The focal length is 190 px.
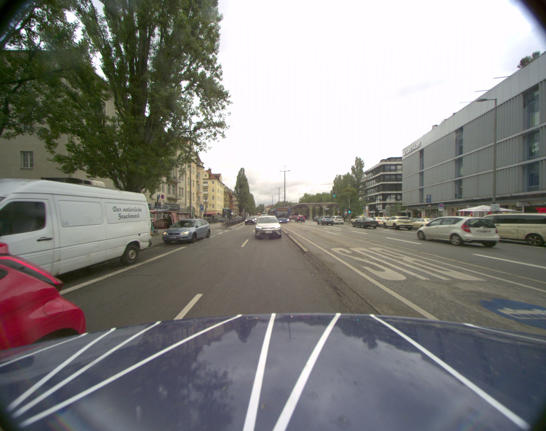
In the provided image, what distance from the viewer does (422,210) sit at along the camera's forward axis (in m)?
48.3

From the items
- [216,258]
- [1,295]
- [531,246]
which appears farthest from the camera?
[531,246]

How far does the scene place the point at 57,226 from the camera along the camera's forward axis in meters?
4.28

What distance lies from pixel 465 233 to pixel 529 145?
2951cm

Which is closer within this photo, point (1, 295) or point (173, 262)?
point (1, 295)

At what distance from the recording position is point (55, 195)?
4.34m

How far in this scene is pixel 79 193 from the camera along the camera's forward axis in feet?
16.1

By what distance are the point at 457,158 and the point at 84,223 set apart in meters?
50.4

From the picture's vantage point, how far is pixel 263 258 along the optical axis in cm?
760

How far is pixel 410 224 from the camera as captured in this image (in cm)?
2174

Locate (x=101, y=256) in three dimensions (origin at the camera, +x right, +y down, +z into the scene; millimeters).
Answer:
(-4808, 1077, 5348)

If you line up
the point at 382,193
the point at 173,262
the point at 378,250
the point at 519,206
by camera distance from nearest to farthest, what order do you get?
1. the point at 173,262
2. the point at 378,250
3. the point at 519,206
4. the point at 382,193

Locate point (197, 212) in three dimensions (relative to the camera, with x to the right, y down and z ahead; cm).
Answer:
(-2317, -155, 5789)

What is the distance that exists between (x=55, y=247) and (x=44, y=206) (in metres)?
0.90

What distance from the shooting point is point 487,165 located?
29531 millimetres

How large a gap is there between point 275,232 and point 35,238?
409 inches

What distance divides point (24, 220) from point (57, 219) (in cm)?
45

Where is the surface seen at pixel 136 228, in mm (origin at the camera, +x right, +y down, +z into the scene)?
(-4859, 377, 6759)

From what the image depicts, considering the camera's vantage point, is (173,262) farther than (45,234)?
Yes

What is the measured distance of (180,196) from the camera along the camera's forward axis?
4626cm

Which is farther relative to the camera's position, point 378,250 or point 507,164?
point 507,164

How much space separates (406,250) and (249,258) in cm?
759

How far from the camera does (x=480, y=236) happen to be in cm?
895
